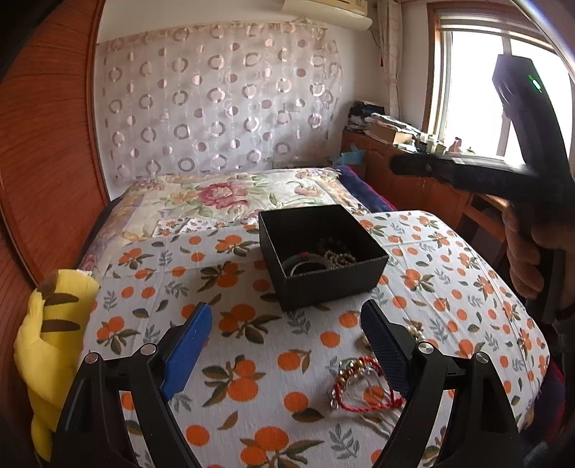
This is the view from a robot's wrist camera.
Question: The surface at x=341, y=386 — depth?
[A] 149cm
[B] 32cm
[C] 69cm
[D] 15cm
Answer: D

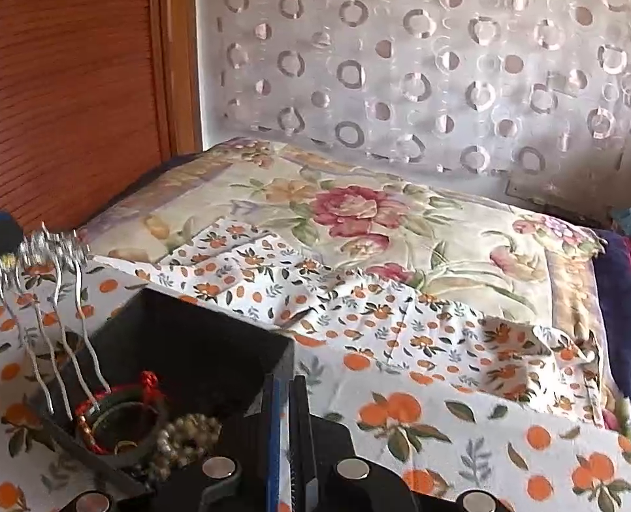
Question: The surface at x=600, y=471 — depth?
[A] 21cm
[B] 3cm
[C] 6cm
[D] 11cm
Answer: A

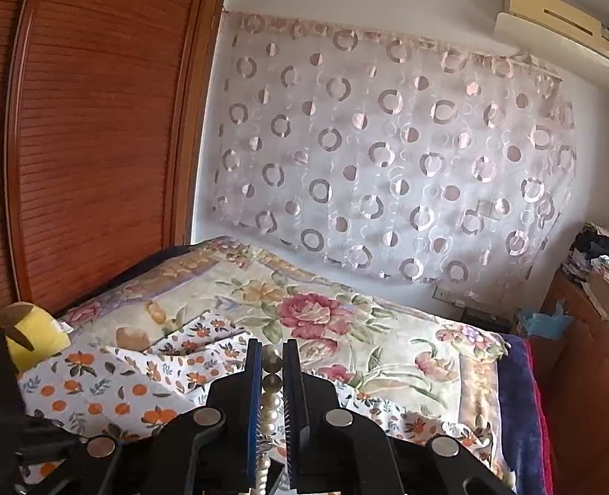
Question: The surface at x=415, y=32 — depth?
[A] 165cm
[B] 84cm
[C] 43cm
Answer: A

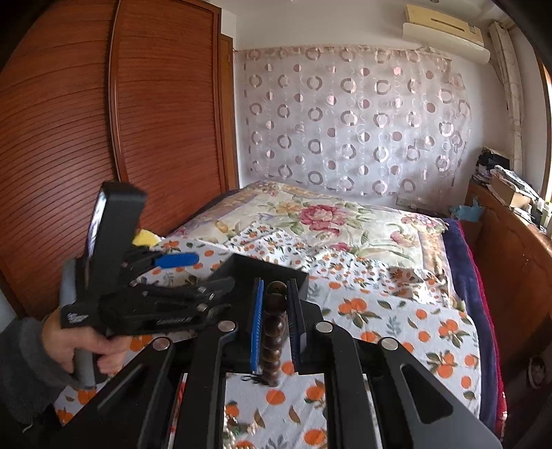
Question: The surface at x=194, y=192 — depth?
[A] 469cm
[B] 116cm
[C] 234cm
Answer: B

